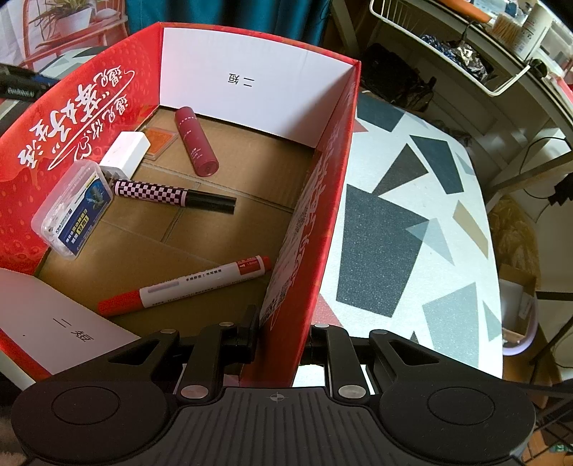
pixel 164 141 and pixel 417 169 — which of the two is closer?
pixel 164 141

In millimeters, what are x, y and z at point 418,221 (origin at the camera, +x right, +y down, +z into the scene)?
(170, -32, 286)

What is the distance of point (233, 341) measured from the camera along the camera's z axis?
0.290ft

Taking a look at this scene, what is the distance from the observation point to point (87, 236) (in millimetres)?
190

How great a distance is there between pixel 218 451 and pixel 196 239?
19.1 cm

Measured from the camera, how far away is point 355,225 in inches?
10.31

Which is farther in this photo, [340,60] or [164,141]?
[164,141]

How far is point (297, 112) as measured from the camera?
0.257 meters

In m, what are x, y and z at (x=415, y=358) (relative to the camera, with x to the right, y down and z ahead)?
(0.042, 0.034, 0.068)

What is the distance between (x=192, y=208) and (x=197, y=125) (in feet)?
0.338

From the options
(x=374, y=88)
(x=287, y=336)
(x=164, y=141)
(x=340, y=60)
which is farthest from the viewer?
(x=374, y=88)

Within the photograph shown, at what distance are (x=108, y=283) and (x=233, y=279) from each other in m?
0.105

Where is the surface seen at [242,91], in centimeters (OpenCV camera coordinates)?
(-3.7, -17.1, 25.1)

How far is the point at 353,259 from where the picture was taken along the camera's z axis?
0.243 metres

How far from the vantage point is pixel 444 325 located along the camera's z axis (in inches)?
9.00

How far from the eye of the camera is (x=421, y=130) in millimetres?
400

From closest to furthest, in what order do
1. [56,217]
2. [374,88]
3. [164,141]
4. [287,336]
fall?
[287,336], [56,217], [164,141], [374,88]

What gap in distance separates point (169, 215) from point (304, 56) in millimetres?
200

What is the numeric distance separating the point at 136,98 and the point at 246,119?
12.9 centimetres

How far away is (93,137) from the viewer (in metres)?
0.186

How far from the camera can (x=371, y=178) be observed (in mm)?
301

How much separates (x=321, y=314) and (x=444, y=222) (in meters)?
0.220

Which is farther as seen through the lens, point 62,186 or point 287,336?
point 62,186
